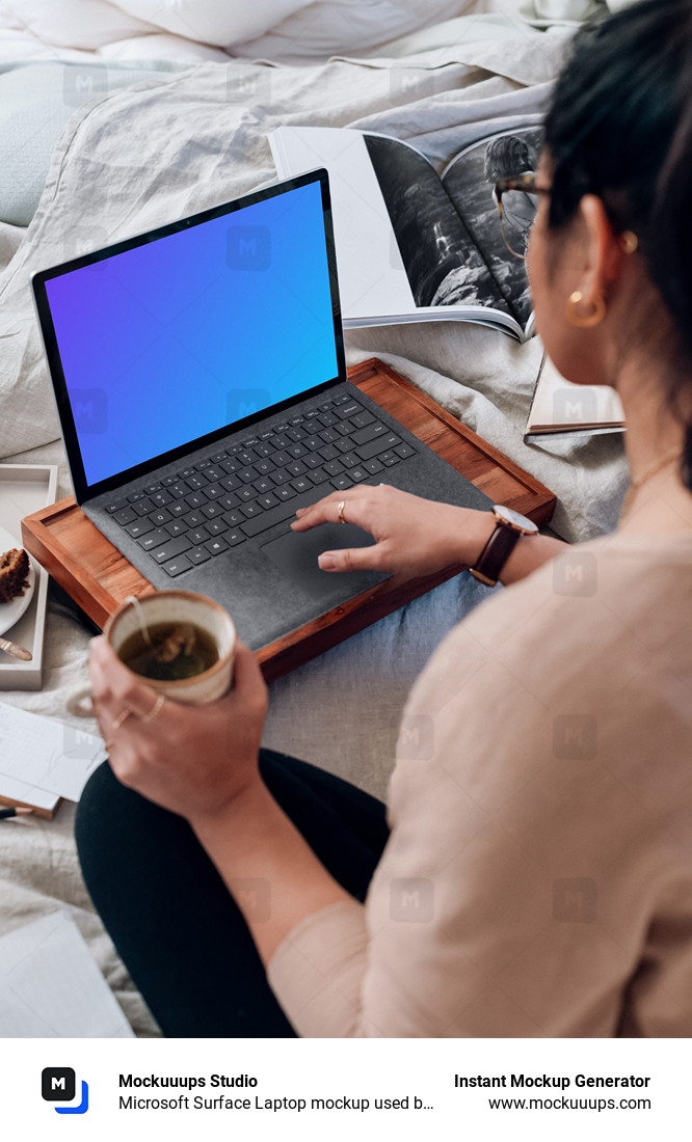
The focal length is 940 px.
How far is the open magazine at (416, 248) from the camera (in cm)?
118.0
